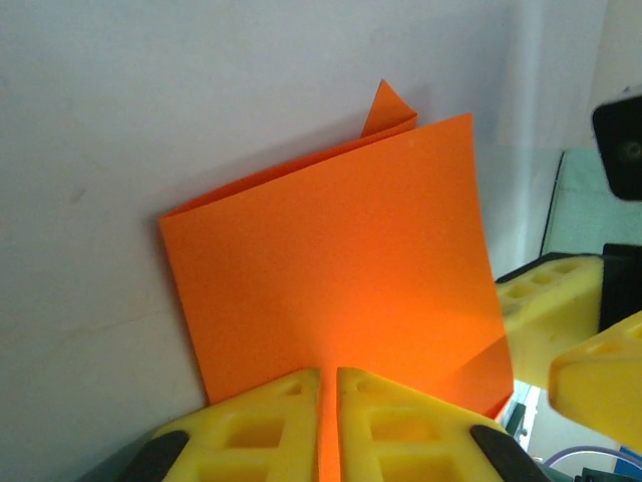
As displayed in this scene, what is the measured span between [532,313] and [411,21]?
0.10m

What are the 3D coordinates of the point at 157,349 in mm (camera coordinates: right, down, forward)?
(-26, 18, 63)

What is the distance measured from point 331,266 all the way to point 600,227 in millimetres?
367

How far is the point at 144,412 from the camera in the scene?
63 mm

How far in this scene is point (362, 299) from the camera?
9.7 centimetres

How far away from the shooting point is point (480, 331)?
12.7cm

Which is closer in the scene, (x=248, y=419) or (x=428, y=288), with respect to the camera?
(x=248, y=419)

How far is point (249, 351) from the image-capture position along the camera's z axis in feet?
0.25

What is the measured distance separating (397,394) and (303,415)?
0.02 metres

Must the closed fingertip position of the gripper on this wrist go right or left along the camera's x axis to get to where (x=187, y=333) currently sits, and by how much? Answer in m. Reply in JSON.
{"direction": "left", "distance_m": 0.024}

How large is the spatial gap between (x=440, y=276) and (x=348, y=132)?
50mm

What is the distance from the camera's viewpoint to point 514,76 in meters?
0.20

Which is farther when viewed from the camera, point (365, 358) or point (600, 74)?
point (600, 74)

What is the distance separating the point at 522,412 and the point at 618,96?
1.439ft

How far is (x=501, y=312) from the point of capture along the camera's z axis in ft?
0.44

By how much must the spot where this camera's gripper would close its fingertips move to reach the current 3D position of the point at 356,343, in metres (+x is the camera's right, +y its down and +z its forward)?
(0.007, -0.009, 0.004)

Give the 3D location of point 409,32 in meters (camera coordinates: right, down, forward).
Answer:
(0.024, -0.057, 0.108)

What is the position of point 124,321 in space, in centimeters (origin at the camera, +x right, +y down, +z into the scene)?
(-2.9, 1.2, 5.8)

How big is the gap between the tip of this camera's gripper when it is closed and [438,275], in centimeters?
4.5

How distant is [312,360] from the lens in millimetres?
89

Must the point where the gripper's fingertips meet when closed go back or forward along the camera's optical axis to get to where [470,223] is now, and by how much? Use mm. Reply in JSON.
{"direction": "forward", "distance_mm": 26}

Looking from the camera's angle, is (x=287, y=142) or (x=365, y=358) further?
(x=365, y=358)

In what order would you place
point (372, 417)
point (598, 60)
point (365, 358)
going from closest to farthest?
1. point (372, 417)
2. point (365, 358)
3. point (598, 60)

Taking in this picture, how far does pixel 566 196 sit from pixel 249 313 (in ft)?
1.30

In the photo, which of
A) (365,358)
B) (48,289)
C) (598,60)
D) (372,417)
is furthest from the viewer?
(598,60)

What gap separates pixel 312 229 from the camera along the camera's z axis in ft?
0.27

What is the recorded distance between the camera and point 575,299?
0.14m
